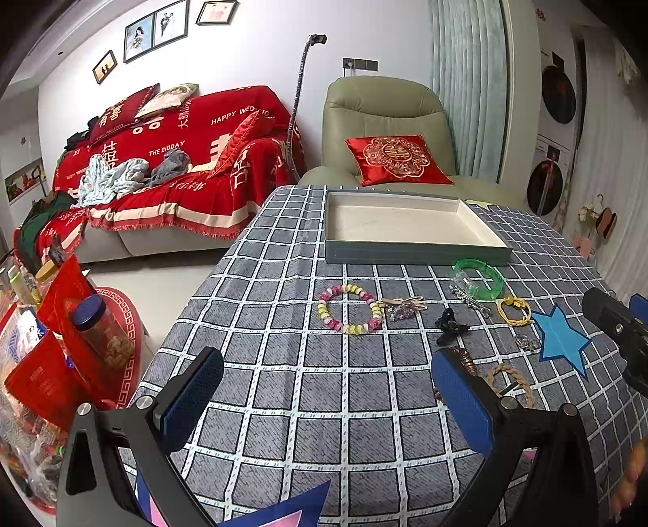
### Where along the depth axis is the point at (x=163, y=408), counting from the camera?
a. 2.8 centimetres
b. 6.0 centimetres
b

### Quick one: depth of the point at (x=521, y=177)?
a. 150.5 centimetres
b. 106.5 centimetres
b

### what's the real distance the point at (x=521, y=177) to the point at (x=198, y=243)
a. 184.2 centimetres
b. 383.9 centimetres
a

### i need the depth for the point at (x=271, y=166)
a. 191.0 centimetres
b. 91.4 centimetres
b

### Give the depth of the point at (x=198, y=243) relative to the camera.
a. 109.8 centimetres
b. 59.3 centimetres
a

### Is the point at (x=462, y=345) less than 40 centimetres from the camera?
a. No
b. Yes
b

